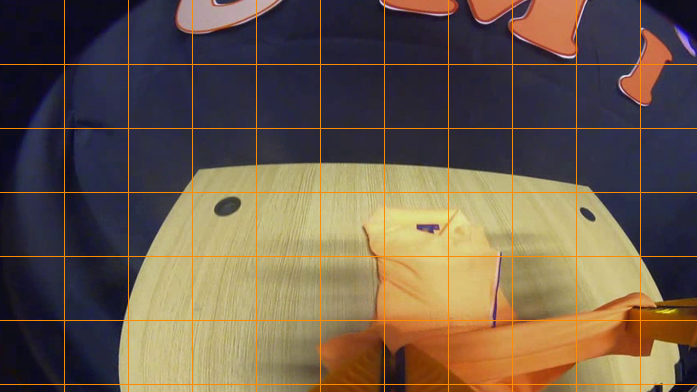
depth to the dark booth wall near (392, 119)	463 mm
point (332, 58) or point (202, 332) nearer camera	point (202, 332)
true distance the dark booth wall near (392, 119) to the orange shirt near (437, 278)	328 mm
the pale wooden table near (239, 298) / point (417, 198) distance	348 mm
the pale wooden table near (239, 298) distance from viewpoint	313 mm
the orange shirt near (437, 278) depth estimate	307 mm
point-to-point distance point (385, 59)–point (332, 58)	84 mm
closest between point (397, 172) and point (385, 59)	point (385, 59)
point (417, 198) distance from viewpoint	454 mm
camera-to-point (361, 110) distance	448 mm
